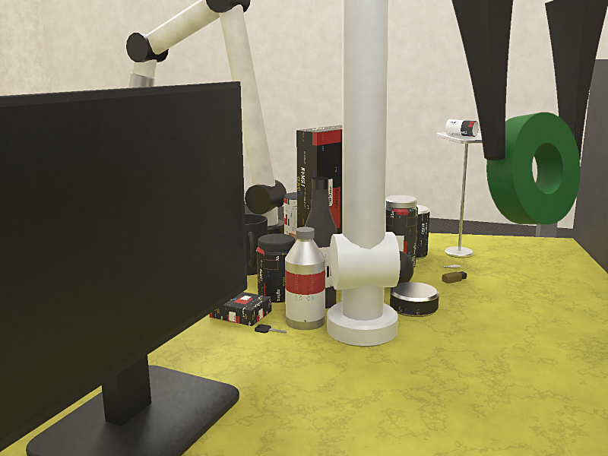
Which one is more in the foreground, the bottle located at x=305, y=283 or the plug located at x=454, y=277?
the bottle
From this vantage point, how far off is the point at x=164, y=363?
87 centimeters
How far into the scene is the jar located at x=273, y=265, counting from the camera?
106 centimeters
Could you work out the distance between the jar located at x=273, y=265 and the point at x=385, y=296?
22 centimeters
